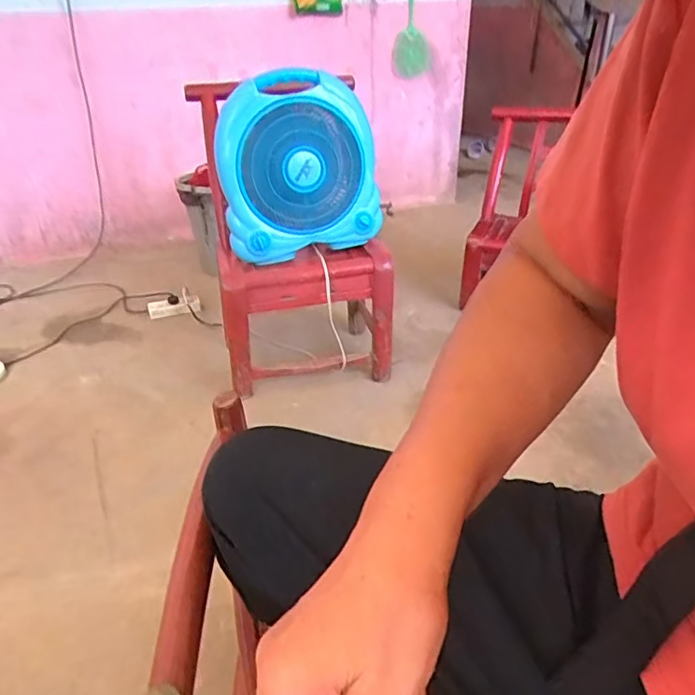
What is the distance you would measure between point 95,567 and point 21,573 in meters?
0.118

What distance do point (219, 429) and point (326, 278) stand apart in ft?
2.086

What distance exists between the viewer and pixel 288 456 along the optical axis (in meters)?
0.477

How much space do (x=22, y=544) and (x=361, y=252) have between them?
872mm

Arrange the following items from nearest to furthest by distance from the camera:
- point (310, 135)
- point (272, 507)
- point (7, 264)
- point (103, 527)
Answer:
1. point (272, 507)
2. point (103, 527)
3. point (310, 135)
4. point (7, 264)

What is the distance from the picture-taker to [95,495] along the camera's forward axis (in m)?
1.040

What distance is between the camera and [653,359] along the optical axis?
24.8cm

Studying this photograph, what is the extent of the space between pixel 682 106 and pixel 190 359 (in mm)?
1334

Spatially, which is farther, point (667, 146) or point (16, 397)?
point (16, 397)

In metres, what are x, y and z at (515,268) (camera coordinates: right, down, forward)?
(0.105, -0.050, 0.346)

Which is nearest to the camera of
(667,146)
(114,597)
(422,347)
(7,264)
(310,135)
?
(667,146)

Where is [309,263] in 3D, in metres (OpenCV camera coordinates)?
(-0.085, -0.188, 1.239)

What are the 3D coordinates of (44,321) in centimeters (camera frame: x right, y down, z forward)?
(-85.9, -7.3, 156.2)

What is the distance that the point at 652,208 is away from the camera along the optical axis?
0.229m

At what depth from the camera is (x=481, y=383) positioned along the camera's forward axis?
0.301 m

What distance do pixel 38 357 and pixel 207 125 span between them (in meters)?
0.723

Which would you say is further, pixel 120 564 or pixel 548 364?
pixel 120 564

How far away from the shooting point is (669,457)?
25.3 centimetres

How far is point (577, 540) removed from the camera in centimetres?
39.6

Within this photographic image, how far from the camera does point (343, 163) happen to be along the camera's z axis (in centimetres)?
121.1

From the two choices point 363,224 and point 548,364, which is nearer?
point 548,364

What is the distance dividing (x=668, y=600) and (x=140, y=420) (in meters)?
1.144

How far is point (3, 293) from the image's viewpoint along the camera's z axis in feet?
5.524
